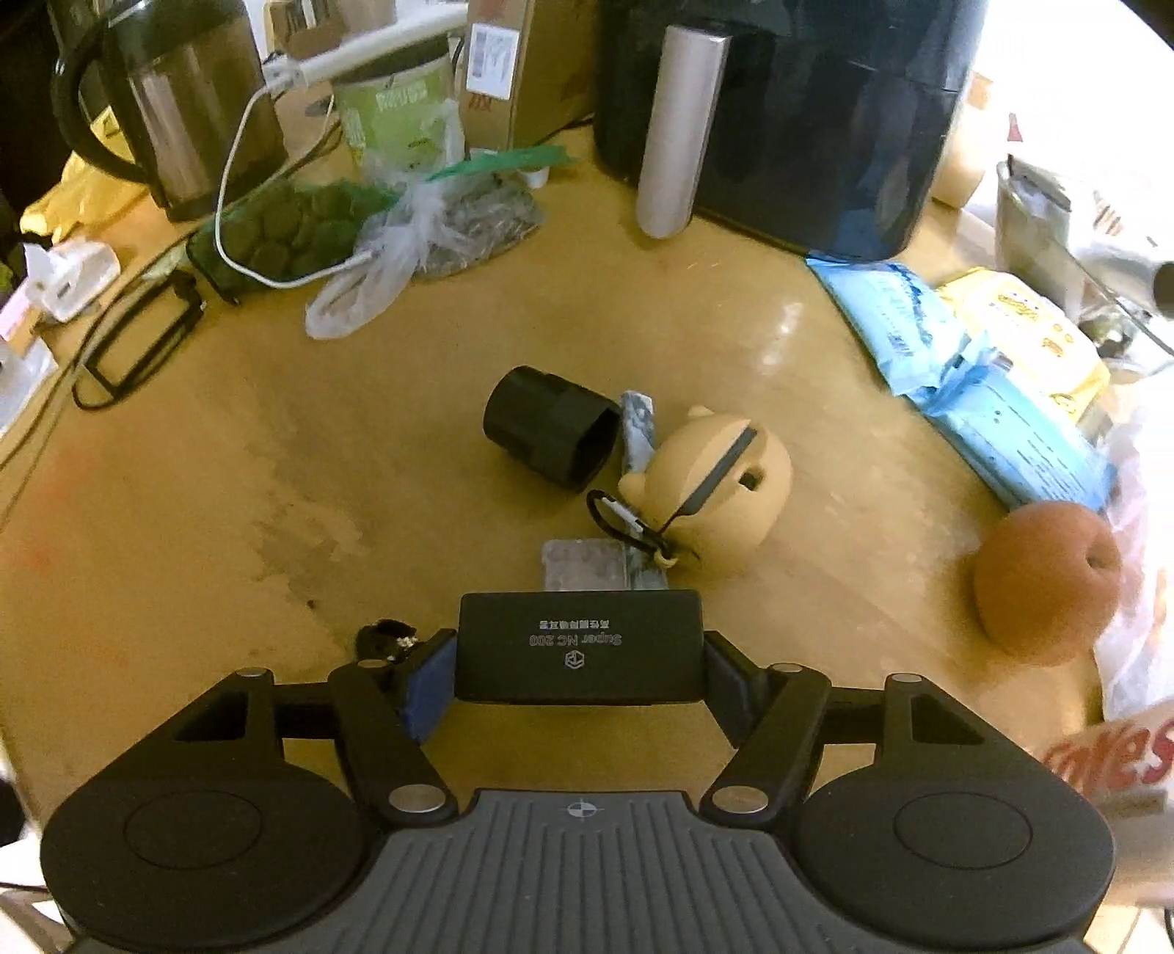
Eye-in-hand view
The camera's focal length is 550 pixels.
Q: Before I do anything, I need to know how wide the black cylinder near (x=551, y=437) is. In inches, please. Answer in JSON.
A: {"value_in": 1.5}
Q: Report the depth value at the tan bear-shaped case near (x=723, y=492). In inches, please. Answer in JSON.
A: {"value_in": 7.6}
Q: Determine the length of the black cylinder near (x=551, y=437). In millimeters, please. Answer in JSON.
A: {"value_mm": 58}
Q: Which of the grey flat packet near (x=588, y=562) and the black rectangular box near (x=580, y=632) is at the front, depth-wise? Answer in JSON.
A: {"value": "black rectangular box"}
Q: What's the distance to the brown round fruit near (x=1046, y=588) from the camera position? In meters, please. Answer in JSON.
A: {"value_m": 0.165}
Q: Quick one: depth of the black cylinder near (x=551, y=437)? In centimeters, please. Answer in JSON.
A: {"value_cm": 21.3}
